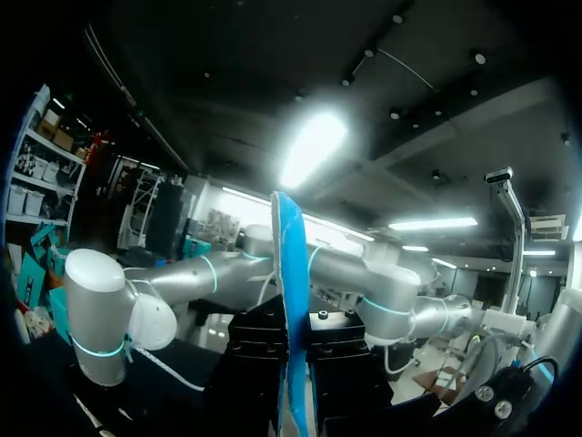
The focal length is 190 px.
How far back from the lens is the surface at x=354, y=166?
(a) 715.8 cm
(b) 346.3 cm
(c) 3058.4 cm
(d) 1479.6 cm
b
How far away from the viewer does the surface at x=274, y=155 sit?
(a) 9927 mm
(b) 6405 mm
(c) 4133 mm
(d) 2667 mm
c
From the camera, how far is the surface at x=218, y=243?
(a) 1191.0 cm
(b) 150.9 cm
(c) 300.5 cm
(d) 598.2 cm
d
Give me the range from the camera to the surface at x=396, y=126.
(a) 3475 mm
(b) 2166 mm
b
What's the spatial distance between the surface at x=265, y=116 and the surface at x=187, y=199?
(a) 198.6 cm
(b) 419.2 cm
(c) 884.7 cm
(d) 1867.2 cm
a
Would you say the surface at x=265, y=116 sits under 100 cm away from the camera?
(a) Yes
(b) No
b
